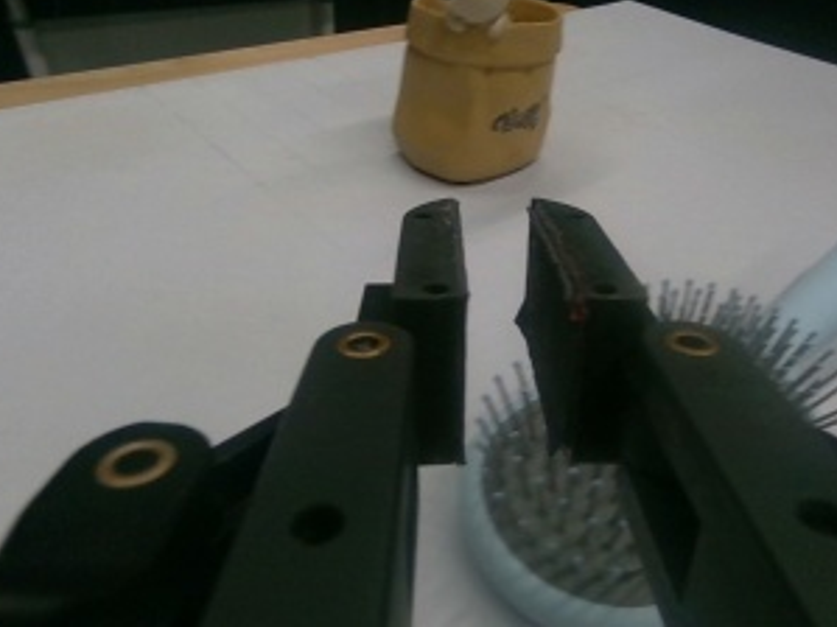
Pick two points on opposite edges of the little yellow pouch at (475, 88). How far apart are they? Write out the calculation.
Real span ≈ 7.1 cm
Endpoints: (462, 180), (485, 27)
Span in the image = sqrt((485 - 462)^2 + (180 - 27)^2) = 155 px
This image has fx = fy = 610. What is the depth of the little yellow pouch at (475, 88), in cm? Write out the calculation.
Distance = focal length * real span / span in the image = 610 * 7.1 / 155 = 27.9 cm
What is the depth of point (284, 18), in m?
1.759
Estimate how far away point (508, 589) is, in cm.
13.8
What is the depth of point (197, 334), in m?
0.211
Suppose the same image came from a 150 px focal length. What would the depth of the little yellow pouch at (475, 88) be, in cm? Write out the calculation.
Distance = focal length * real span / span in the image = 150 * 7.1 / 155 = 6.9 cm
